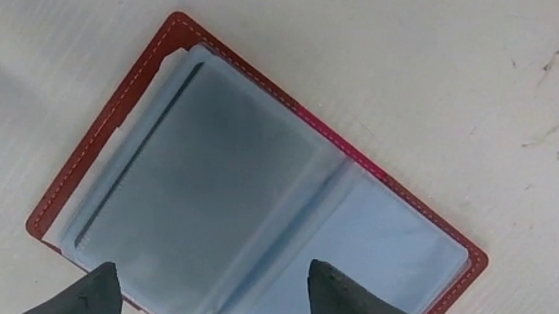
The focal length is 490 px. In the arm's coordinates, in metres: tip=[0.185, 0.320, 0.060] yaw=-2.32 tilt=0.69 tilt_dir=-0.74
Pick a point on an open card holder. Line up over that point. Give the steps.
Open card holder: at (258, 234)
Spot straight below the gripper: (216, 241)
Error right in the picture ≈ 0.017 m
Error up in the picture ≈ 0.002 m
Picture right, in the arm's axes = (cos(yaw), sin(yaw)) = (cos(-2.32), sin(-2.32)) = (-0.681, -0.732)
Picture up, in the arm's axes = (-sin(yaw), cos(yaw)) = (0.732, -0.681)
Move = error right × picture right + error up × picture up = 0.017 × (-0.681, -0.732) + 0.002 × (0.732, -0.681) = (-0.010, -0.014) m
New position = tip + move = (0.185, 0.320) + (-0.010, -0.014) = (0.175, 0.306) m
Length of the move = √((-0.010)² + (-0.014)²) = 0.017 m
Lined up already (within 0.02 m)? 0.017 < 0.02, so yes
